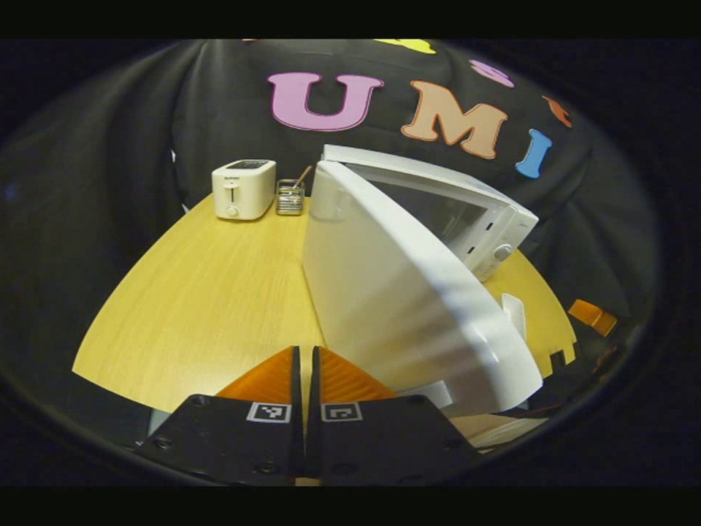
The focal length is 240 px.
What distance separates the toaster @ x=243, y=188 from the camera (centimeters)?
47.1

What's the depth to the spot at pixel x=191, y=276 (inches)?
13.8

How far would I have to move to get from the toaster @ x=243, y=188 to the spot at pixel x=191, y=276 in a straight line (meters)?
0.260

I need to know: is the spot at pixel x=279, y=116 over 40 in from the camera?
nope

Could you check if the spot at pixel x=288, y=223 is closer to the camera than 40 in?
yep

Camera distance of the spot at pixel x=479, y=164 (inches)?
25.7

